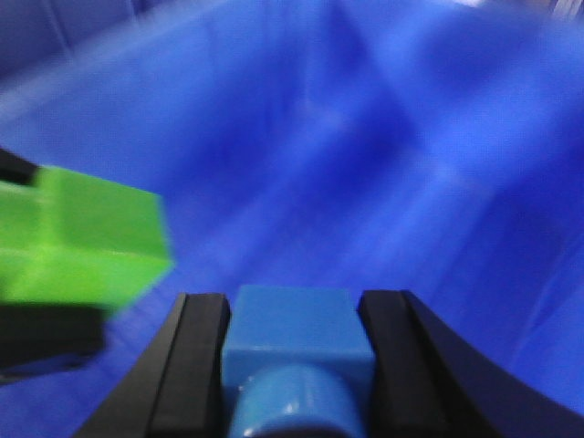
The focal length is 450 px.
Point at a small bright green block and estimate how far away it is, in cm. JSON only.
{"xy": [84, 242], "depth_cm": 12.9}
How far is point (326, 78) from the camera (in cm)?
45.6
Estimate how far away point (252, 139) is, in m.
0.438
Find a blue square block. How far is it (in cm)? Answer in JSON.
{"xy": [283, 326], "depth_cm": 9.1}
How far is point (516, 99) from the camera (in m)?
0.358
